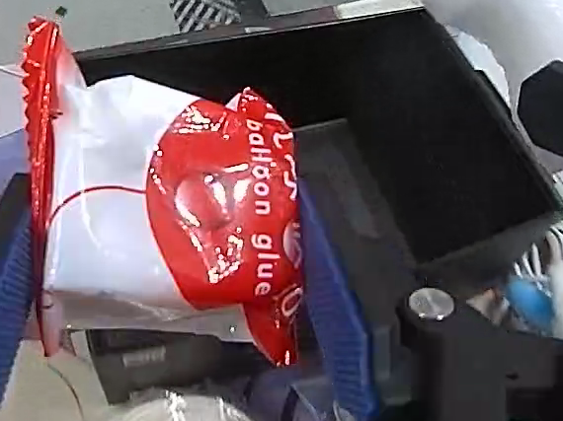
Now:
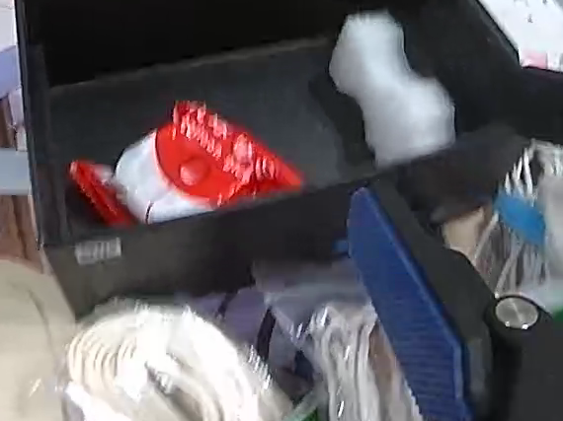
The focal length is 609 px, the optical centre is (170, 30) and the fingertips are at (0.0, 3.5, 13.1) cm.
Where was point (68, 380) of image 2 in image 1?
out of view
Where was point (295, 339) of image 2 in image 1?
[320, 419]
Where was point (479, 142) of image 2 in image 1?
[500, 240]
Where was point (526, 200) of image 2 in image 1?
[535, 285]
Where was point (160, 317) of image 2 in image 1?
[194, 405]
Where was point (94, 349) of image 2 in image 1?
out of view
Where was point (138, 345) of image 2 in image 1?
out of view
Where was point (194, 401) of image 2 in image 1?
out of view
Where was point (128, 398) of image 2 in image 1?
out of view
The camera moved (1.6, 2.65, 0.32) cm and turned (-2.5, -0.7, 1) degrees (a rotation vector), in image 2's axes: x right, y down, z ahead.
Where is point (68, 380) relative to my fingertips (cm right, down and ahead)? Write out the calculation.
Match in image 1: out of view, so can't triangulate
Estimated depth ≈ 17.4 cm
Right of the camera ≈ -3.4 cm
Down from the camera ≈ 11.5 cm
Offset = (right, down, depth) - fingertips = (-3.4, 11.5, 17.4) - (0.0, 3.5, 13.1) = (-3.4, 8.0, 4.3) cm
Would the fingertips close on that exact spot? no
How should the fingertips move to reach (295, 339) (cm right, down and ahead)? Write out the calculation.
Match in image 1: (320, 419)
Lens distortion: too large to triangulate
Estimated depth ≈ 17.8 cm
Right of the camera ≈ 4.1 cm
Down from the camera ≈ 10.2 cm
Offset = (right, down, depth) - fingertips = (4.1, 10.2, 17.8) - (0.0, 3.5, 13.1) = (4.1, 6.7, 4.7) cm
Would the fingertips close on that exact spot? no
